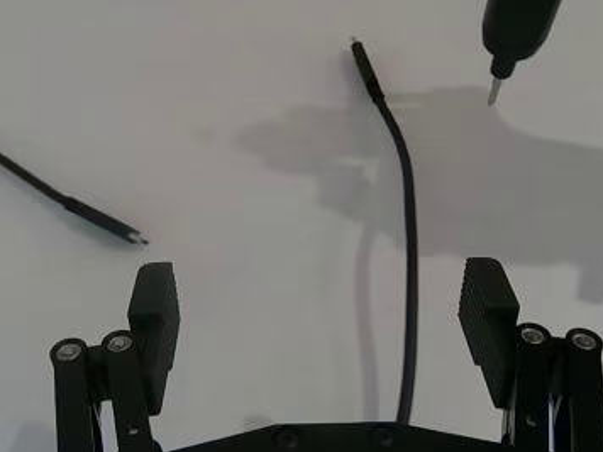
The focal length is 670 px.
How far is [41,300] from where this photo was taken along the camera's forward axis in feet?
0.960

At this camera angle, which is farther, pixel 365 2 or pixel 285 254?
pixel 365 2

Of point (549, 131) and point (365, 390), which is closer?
point (365, 390)

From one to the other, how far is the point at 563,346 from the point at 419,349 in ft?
0.452

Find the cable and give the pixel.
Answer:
(409, 198)

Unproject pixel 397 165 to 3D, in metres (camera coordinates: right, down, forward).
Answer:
(0.049, -0.031, 0.343)

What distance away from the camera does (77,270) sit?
0.302 metres

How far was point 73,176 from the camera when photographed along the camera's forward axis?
0.328m

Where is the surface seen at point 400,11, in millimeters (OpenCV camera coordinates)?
(62, -135, 416)

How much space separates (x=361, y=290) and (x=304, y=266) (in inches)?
1.12

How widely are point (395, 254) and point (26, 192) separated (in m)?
0.182

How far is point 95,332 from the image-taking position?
0.285 metres

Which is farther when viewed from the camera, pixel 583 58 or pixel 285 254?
pixel 583 58

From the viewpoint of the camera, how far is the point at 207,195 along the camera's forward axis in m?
0.327

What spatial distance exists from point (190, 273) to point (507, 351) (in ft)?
0.584

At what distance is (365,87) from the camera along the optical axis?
0.376m

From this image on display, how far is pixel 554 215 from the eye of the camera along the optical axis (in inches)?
12.72

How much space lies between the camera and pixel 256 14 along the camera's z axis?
0.412 metres
